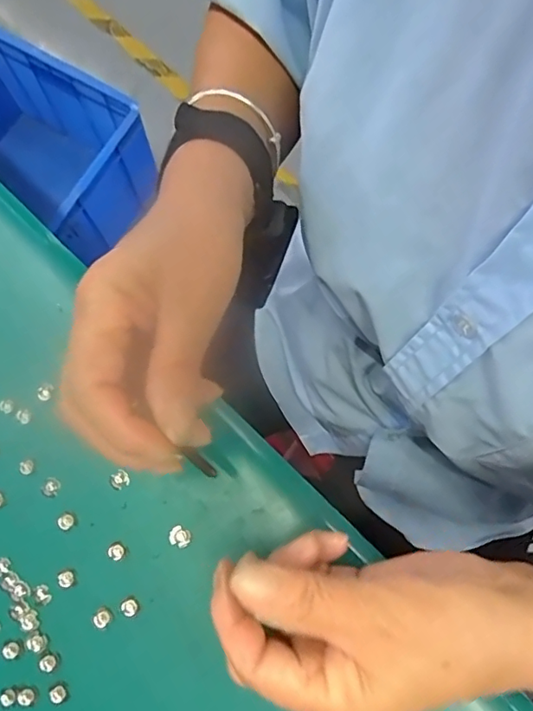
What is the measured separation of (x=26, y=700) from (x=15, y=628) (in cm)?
3.4

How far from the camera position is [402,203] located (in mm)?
241

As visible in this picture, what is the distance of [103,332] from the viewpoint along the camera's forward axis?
19.7 centimetres

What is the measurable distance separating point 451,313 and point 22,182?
1.173 m

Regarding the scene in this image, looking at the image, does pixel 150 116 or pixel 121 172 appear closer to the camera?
pixel 121 172

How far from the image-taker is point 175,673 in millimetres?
257

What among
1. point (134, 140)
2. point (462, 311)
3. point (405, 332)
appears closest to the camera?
point (462, 311)

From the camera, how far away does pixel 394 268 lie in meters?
0.260

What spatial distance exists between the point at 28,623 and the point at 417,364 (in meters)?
0.242

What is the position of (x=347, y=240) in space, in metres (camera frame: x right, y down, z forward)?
(0.041, -0.057, 0.269)

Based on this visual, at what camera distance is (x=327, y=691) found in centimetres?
18.9

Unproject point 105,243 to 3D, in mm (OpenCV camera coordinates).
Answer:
(-308, -212, 1026)

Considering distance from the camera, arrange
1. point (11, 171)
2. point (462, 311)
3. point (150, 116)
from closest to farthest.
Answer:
point (462, 311), point (11, 171), point (150, 116)

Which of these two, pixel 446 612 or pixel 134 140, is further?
pixel 134 140

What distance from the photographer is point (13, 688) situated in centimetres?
25.7

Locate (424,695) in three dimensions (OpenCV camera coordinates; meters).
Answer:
(0.058, 0.124, 0.187)

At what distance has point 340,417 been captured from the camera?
44.9 centimetres

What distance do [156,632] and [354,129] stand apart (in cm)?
26.0

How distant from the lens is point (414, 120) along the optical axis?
8.69 inches

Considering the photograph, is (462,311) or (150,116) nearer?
(462,311)

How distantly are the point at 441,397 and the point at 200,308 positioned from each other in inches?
5.41

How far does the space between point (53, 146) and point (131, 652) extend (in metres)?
1.165

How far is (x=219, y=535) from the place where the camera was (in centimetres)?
27.2
